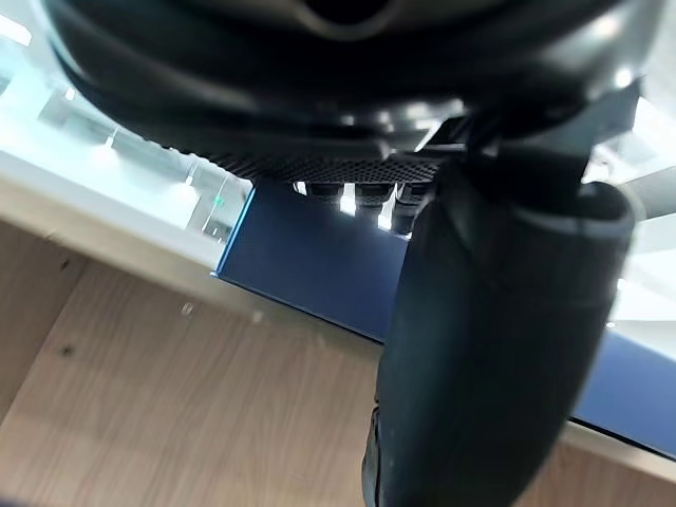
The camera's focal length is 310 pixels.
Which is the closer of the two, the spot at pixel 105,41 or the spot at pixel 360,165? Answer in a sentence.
Of the spot at pixel 105,41 and the spot at pixel 360,165, the lower depth value goes to the spot at pixel 105,41.
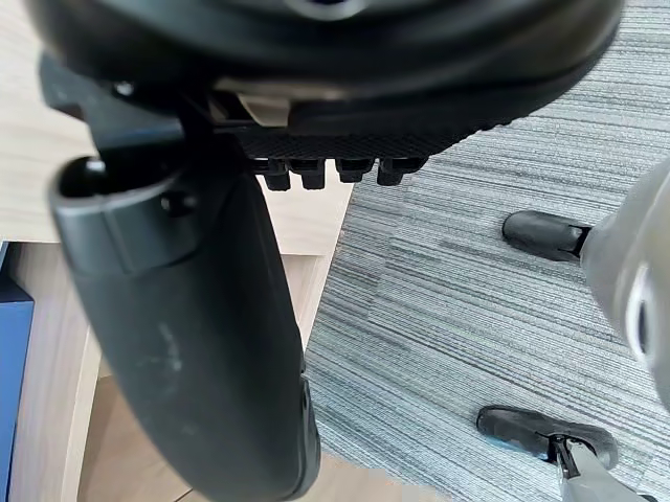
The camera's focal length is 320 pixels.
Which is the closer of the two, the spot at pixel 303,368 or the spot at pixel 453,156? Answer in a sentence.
Of the spot at pixel 303,368 and the spot at pixel 453,156, the lower depth value goes to the spot at pixel 303,368.
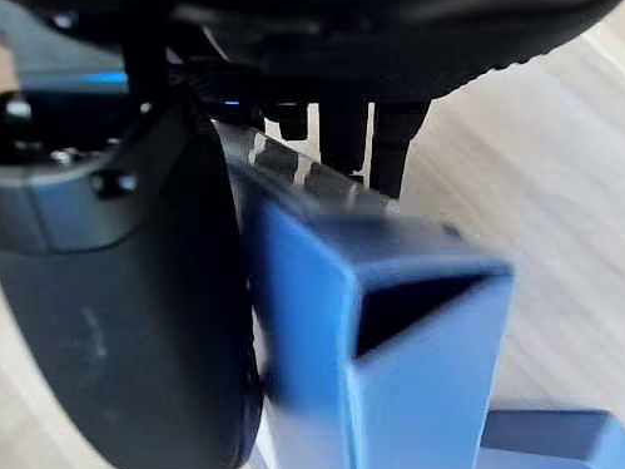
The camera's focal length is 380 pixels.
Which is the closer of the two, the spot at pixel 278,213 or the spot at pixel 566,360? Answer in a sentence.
Of the spot at pixel 278,213 and the spot at pixel 566,360, the lower depth value goes to the spot at pixel 278,213.
